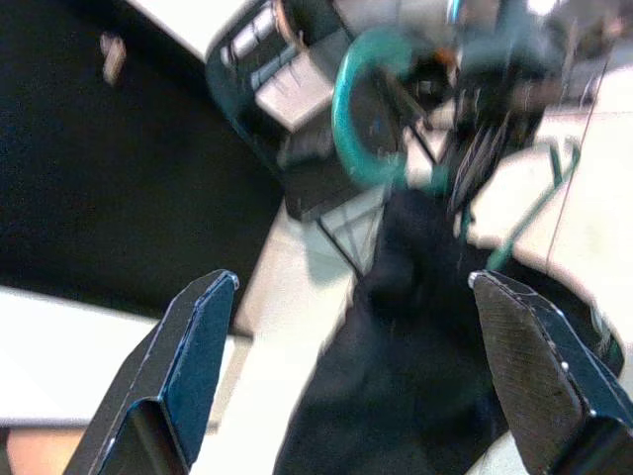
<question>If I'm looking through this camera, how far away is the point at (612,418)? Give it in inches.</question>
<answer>roughly 2.5 inches</answer>
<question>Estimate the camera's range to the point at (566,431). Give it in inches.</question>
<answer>roughly 2.8 inches</answer>
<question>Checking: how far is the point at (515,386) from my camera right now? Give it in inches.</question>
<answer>roughly 3.5 inches</answer>
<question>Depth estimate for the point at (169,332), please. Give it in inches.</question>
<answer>roughly 3.1 inches</answer>
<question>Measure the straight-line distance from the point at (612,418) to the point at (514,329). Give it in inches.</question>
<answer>roughly 1.0 inches</answer>
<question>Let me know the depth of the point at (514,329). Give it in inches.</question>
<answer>roughly 3.5 inches</answer>
